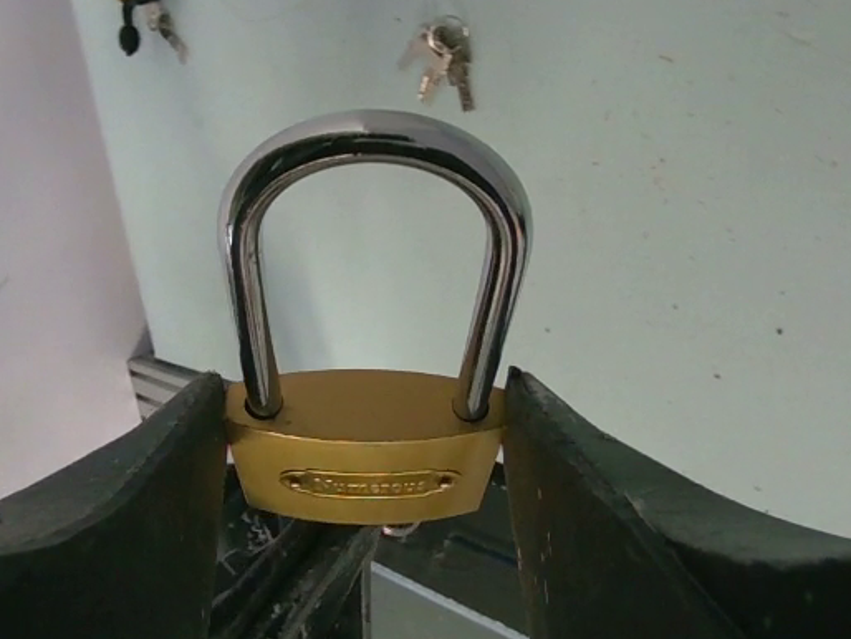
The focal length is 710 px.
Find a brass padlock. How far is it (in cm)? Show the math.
Location: (366, 444)
Edges: (235, 317), (510, 317)
Span in pixels = 510 - 235 = 275 px
True span ~ 5.4 cm
Depth = focal length * true span / span in pixels = 710 * 5.4 / 275 = 13.9 cm
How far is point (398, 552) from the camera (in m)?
0.57
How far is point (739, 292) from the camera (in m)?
0.33
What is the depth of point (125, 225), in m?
0.73
